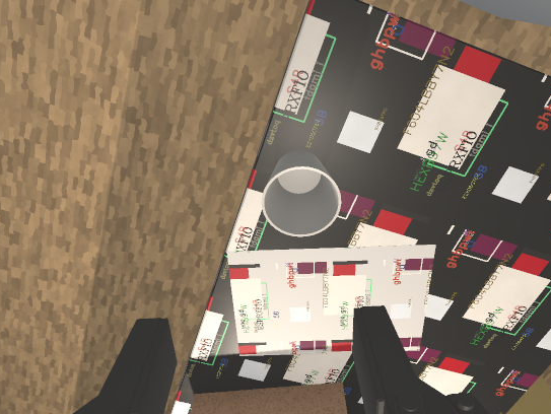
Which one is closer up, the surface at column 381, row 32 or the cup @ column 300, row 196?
the surface at column 381, row 32
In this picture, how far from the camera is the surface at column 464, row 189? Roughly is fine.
54cm
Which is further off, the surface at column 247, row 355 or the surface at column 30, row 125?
the surface at column 30, row 125
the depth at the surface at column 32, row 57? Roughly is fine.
126cm
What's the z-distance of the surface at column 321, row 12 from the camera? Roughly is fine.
44cm
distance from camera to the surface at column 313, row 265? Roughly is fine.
60cm
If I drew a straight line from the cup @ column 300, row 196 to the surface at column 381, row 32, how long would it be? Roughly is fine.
22cm
